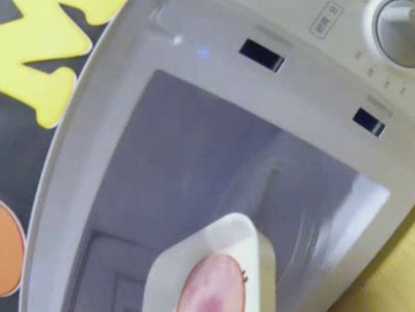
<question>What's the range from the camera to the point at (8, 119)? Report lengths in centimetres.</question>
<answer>~52.9 centimetres</answer>
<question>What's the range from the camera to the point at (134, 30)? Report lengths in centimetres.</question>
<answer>~13.4 centimetres</answer>
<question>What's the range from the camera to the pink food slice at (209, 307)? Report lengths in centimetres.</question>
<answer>~17.7 centimetres</answer>
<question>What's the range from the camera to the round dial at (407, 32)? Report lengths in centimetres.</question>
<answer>~12.6 centimetres</answer>
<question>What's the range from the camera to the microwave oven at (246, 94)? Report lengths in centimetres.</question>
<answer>~15.4 centimetres</answer>
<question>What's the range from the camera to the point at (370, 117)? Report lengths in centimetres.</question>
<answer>~16.4 centimetres</answer>
